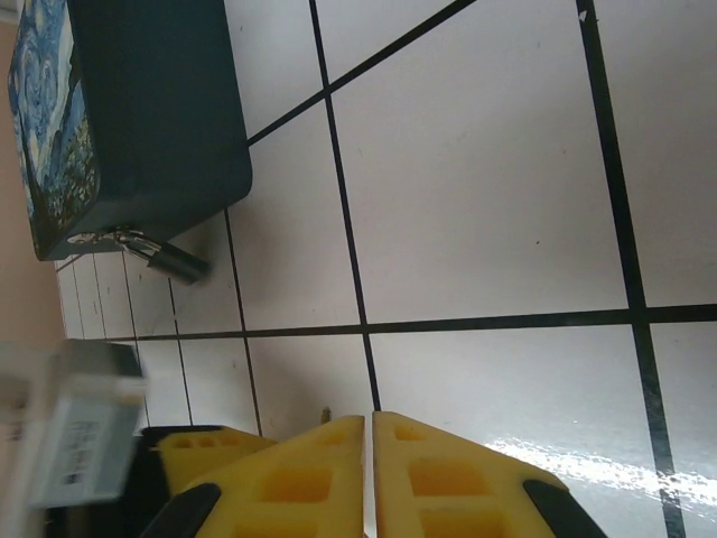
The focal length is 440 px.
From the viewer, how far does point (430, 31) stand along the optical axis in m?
0.145

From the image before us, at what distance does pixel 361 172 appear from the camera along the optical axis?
0.174 metres

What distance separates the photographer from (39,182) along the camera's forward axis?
0.850ft

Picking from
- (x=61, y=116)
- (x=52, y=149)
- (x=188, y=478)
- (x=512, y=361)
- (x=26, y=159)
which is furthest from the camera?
(x=26, y=159)

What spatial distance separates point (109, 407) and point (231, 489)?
94 millimetres

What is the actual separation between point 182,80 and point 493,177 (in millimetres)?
158

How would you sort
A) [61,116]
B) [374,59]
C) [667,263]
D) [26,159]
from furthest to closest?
[26,159] → [61,116] → [374,59] → [667,263]

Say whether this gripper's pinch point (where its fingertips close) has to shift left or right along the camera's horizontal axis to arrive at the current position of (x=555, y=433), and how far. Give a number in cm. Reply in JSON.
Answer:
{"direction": "right", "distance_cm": 5.6}

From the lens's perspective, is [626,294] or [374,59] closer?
[626,294]

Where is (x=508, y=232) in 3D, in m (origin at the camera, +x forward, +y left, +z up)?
(0.133, -0.045, 0.012)

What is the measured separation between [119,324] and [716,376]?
17.91 inches

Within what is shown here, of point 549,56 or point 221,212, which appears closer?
point 549,56

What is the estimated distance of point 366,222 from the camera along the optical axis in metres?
0.175

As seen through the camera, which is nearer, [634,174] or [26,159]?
[634,174]

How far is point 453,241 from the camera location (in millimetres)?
147

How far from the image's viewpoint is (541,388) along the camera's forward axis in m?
0.131

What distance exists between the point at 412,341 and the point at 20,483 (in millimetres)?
129

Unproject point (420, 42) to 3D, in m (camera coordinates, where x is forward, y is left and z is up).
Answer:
(0.148, -0.021, 0.078)

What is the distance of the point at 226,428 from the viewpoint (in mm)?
229

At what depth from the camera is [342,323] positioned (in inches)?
7.56

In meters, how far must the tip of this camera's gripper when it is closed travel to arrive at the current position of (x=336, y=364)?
0.105

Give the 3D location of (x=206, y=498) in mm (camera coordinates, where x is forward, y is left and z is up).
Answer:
(61, 21, -31)

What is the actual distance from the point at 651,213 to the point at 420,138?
75 millimetres

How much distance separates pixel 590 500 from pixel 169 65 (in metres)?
0.238

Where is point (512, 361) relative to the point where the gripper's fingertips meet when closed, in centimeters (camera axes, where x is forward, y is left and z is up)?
(4.4, -4.6, 0.7)

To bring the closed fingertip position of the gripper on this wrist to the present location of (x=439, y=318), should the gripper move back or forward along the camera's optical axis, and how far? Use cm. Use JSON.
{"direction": "forward", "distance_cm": 6.2}

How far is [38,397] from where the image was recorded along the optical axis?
0.126 m
